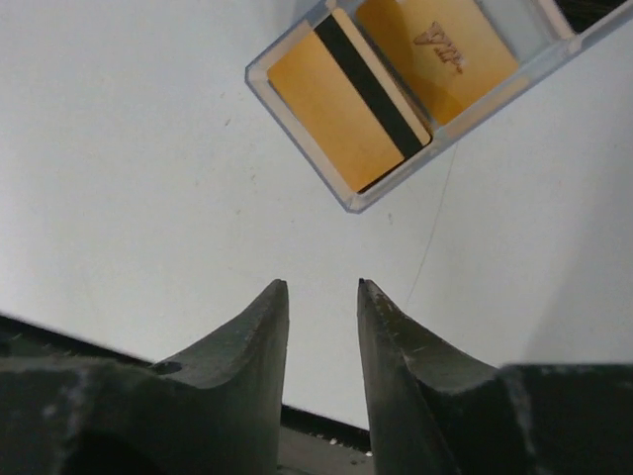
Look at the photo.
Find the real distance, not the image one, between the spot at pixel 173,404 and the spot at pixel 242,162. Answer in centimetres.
about 26.4 cm
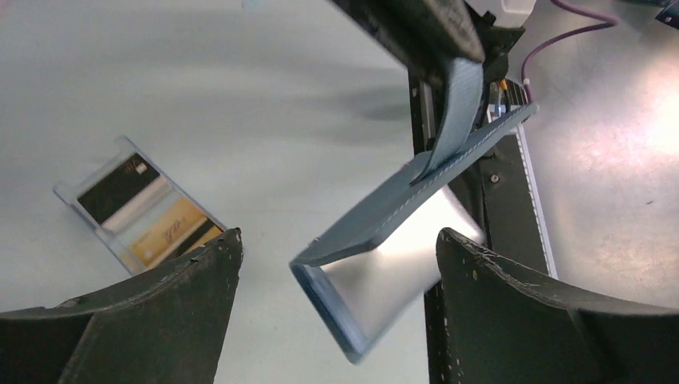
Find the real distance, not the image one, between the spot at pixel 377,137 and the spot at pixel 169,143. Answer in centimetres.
about 28.6 cm
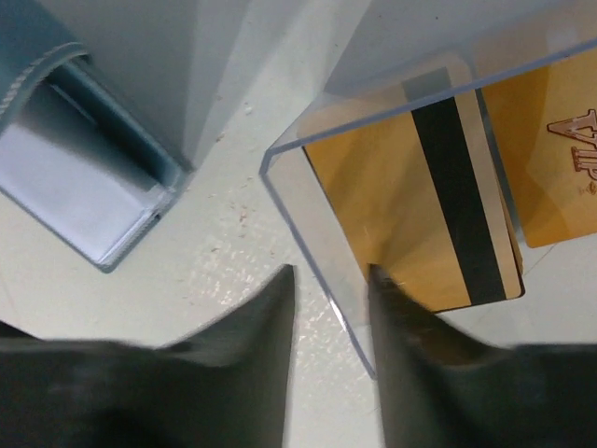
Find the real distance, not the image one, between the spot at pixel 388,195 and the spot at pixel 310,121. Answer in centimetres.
about 4.4 cm
